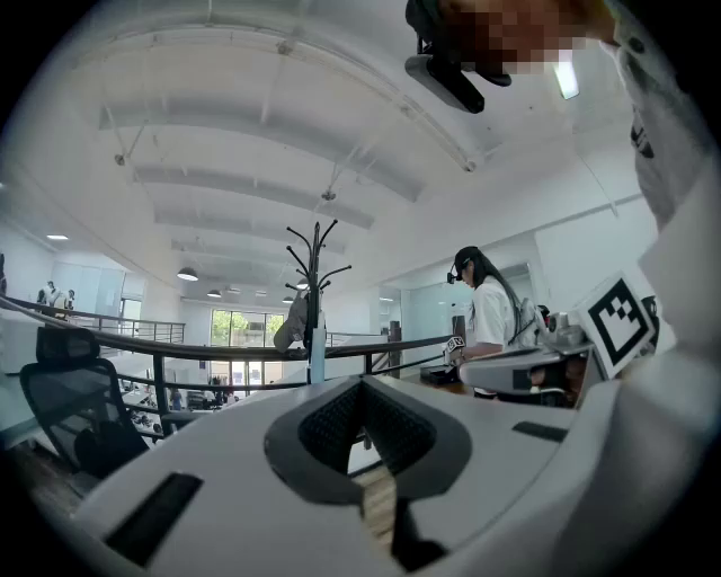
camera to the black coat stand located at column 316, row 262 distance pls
0.88 metres
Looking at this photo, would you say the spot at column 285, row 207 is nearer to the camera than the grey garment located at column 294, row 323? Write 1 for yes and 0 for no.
0
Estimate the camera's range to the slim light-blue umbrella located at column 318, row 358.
0.72 metres
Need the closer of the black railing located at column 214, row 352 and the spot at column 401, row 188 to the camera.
the black railing located at column 214, row 352
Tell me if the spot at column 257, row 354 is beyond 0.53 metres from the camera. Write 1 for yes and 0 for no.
1
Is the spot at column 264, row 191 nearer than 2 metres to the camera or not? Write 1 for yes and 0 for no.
0
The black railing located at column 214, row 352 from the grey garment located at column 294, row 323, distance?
0.56 metres
